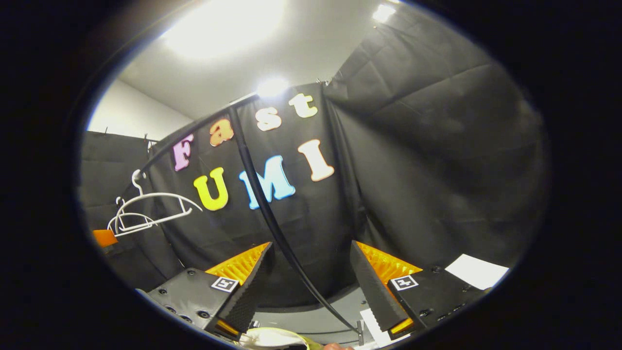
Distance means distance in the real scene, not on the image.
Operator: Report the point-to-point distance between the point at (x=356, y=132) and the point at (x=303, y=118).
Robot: The point at (x=303, y=118) lies at a distance from the point at (x=356, y=132) of about 463mm.
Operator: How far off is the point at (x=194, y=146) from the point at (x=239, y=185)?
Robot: The distance of the point at (x=239, y=185) from the point at (x=194, y=146) is about 630mm.
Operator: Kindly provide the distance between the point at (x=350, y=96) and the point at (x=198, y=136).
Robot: The straight-line distance between the point at (x=350, y=96) and the point at (x=198, y=136) is 1318mm.
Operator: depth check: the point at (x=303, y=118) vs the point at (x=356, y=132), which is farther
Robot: Comparing the point at (x=356, y=132) and the point at (x=303, y=118), the more distant object is the point at (x=303, y=118).
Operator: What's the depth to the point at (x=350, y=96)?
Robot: From the look of it, the point at (x=350, y=96) is 905mm from the camera.
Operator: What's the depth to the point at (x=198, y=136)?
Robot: The distance from the camera to the point at (x=198, y=136) is 1080mm.
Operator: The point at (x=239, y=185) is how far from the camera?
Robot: In this image, the depth of the point at (x=239, y=185) is roughly 1114mm.
